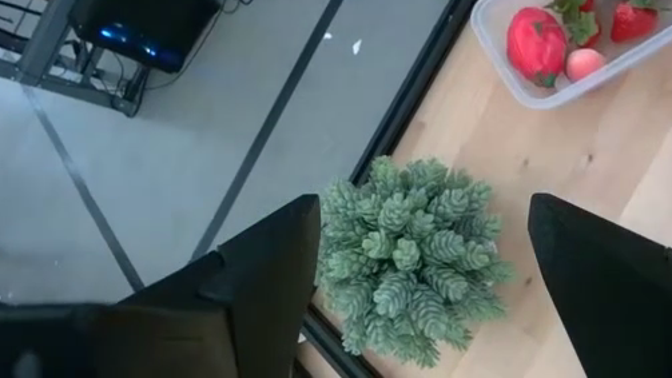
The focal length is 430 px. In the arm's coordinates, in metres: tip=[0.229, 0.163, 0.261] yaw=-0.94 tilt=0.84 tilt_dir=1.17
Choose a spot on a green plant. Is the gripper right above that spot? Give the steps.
Green plant: at (412, 251)
Where the gripper would land: (578, 267)
Offset right in the picture ~ -0.078 m
Offset up in the picture ~ 0.006 m
Picture right, in the arm's axes = (cos(yaw), sin(yaw)) = (cos(-0.94), sin(-0.94)) = (0.590, -0.808)
Picture up, in the arm's axes = (-sin(yaw), cos(yaw)) = (0.808, 0.590)
Move = offset right * picture right + offset up * picture up = -0.078 * (0.590, -0.808) + 0.006 * (0.808, 0.590) = (-0.041, 0.067) m
Goal = tip + move = (0.229, 0.163) + (-0.041, 0.067) = (0.188, 0.230) m
Length of the move = sqrt((-0.041)**2 + 0.067**2) = 0.079 m
Lined up (within 0.02 m)? 0.079 >= 0.02, so no
